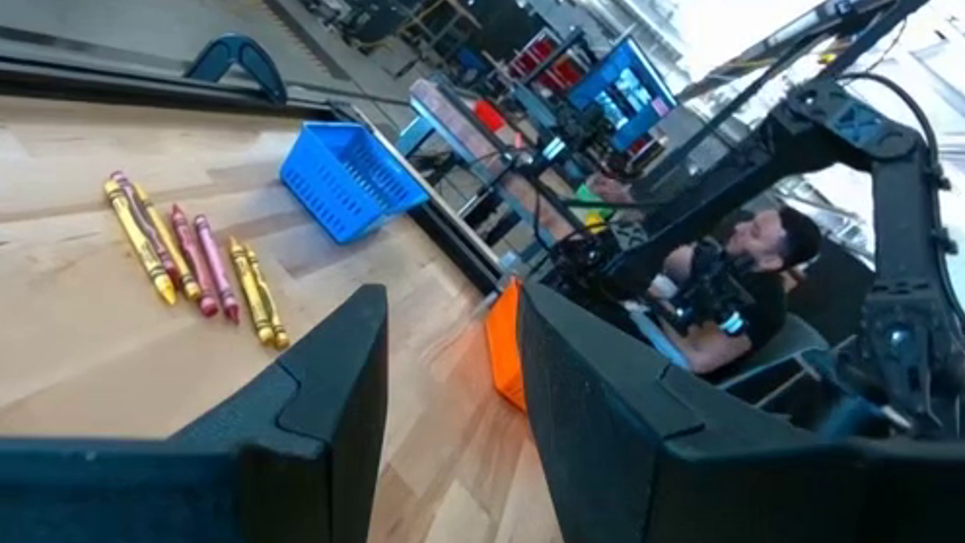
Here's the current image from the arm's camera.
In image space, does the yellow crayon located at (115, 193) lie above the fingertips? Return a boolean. true
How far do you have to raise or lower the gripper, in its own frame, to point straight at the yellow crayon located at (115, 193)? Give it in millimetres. 66 millimetres down
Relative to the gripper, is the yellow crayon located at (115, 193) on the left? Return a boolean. true
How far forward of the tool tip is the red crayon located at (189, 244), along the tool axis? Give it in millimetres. roughly 267 millimetres
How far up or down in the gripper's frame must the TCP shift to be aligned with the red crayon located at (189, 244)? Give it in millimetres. 101 millimetres down
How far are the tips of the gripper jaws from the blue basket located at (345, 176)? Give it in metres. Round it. roughly 0.44 metres
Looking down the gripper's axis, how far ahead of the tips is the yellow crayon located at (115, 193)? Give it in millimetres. roughly 262 millimetres
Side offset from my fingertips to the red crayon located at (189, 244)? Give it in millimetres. 145 millimetres left
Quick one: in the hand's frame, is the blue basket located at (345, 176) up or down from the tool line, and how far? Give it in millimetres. 105 millimetres down
